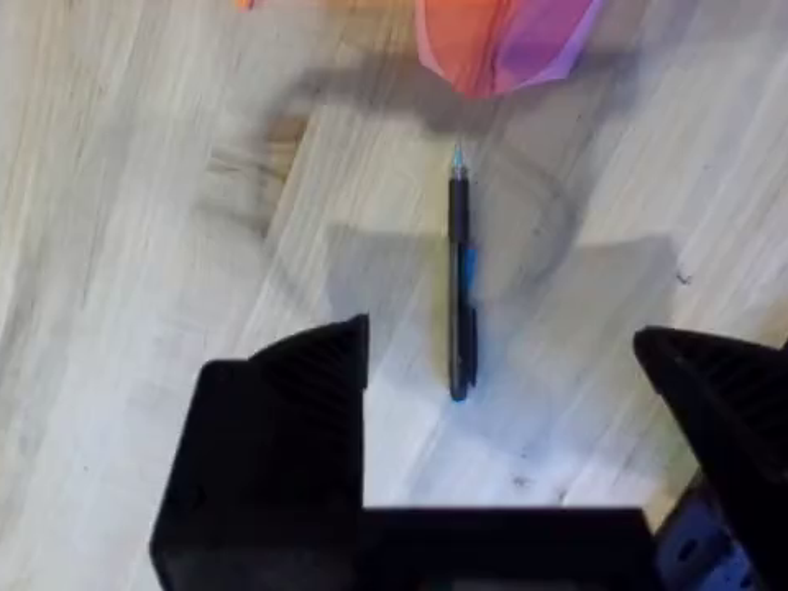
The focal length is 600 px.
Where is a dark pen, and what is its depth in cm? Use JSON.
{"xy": [462, 253], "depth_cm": 32.8}
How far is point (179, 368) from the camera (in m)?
0.376
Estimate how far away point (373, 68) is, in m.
0.317
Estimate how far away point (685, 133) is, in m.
0.306
